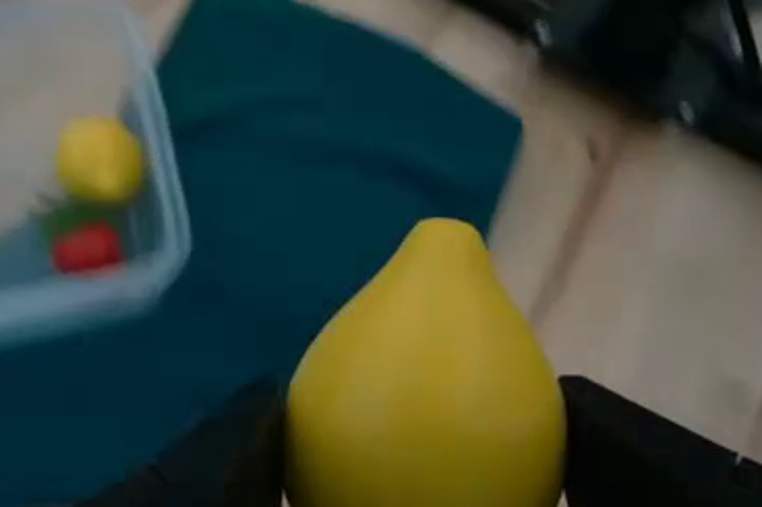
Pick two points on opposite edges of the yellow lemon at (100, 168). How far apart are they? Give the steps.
True size ≈ 4.3 cm
Opposite edges: (100, 118), (100, 201)
Size in pixels = 201 - 118 = 83 px
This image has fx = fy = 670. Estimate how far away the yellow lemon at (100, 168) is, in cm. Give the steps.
Depth = focal length × true size / size in pixels = 670 × 4.3 / 83 = 34.7 cm
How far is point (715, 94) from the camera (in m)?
0.459
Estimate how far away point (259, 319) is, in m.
0.348
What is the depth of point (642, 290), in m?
0.410
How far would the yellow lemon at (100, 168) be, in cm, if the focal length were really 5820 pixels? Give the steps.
Depth = focal length × true size / size in pixels = 5820 × 4.3 / 83 = 301.5 cm
